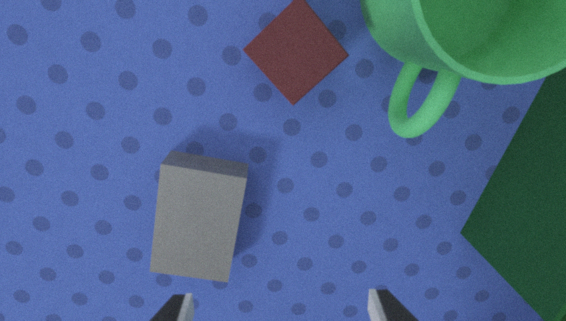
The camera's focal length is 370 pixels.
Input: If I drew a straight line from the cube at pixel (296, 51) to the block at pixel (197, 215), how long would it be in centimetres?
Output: 11.3
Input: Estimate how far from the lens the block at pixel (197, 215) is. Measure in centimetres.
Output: 22.7
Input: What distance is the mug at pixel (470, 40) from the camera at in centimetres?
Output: 22.1
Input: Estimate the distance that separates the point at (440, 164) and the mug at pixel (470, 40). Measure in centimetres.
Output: 7.9
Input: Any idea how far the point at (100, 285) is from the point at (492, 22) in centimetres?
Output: 31.1
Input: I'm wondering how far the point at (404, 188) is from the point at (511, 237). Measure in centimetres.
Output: 6.8
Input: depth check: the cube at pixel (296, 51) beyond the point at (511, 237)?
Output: No.
